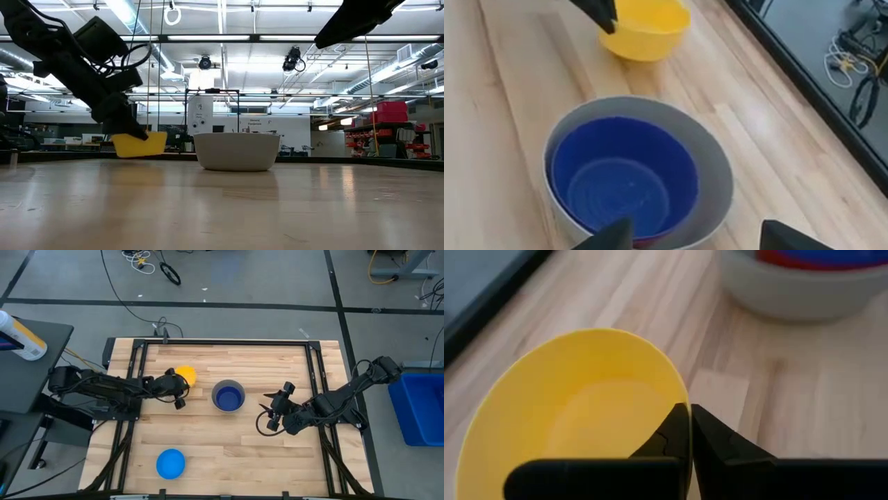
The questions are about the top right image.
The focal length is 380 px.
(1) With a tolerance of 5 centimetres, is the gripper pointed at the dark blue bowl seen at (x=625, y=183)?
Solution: No.
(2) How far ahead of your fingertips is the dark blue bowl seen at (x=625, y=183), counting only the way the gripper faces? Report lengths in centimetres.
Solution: 23.2
